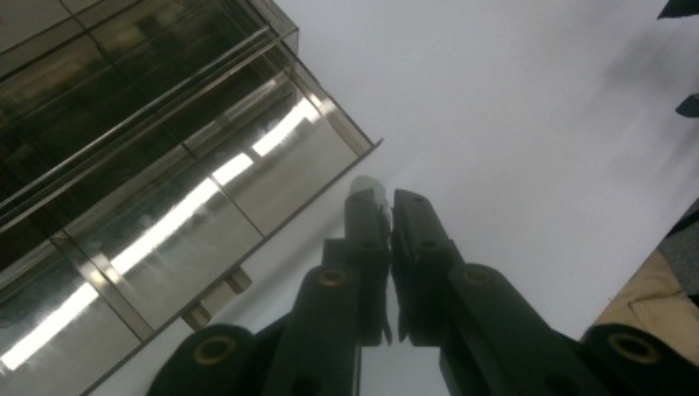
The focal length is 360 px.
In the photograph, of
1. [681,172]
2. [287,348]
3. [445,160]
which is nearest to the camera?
[287,348]

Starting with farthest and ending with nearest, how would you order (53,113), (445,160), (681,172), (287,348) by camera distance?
(681,172)
(445,160)
(53,113)
(287,348)

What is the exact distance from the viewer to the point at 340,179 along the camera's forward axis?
0.279 m

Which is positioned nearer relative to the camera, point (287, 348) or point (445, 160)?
point (287, 348)

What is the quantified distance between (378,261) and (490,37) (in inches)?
12.59

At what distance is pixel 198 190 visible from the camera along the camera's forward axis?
0.851ft

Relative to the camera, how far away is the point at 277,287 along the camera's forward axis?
10.09 inches

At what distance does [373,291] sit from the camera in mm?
82

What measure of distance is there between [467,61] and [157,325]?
1.059ft

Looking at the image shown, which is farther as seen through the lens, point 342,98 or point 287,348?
point 342,98

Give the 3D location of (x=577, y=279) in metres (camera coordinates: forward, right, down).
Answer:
(0.296, 0.190, 0.068)

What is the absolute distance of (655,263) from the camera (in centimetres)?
43.4

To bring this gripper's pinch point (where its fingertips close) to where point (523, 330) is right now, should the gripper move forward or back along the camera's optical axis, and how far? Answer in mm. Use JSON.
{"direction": "back", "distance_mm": 57}

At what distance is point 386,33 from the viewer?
1.017 feet

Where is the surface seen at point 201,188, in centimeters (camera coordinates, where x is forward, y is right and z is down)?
(26.0, -10.8, -0.7)

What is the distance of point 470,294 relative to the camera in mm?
66

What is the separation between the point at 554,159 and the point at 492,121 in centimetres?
6.6

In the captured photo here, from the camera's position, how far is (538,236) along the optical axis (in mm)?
298

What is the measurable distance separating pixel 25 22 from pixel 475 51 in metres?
0.338

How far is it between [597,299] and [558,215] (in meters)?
0.076

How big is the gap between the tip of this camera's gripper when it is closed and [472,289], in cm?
4.9

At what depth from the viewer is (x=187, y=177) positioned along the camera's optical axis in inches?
10.22

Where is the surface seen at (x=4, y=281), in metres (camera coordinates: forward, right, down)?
(0.194, -0.189, 0.045)

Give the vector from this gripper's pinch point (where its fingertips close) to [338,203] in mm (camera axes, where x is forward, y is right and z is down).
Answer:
(162, -18, -3)

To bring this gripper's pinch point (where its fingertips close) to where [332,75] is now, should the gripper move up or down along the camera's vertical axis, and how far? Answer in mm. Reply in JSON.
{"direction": "up", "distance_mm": 109}

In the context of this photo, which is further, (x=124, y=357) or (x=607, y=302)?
(x=607, y=302)

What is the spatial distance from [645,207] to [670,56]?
0.542 feet
